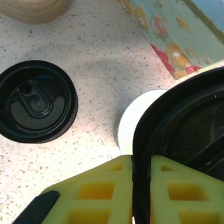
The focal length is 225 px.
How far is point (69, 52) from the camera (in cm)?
31.3
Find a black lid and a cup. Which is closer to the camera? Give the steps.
Black lid: at (213, 132), depth ≈ 10.1 cm
Cup: at (130, 123), depth ≈ 21.0 cm
Comparison: 10.1 < 21.0
Closer: black lid
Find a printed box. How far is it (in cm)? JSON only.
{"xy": [185, 11], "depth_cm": 23.0}
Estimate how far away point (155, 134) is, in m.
0.083
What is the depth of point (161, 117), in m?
0.084
